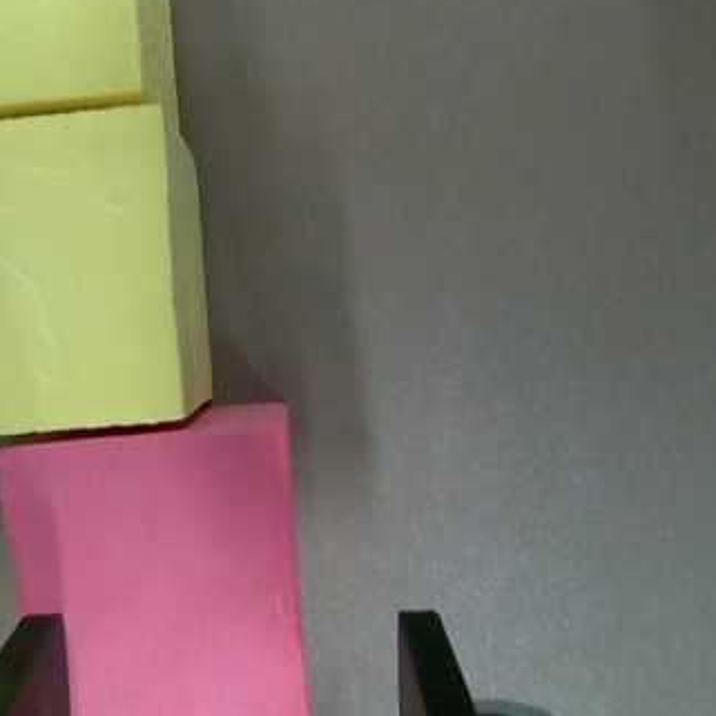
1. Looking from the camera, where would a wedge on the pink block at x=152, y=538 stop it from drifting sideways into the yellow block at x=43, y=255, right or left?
Left
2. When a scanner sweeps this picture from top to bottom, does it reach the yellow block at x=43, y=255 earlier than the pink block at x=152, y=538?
Yes
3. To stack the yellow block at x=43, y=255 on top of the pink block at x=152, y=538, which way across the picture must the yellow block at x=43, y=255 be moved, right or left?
Right
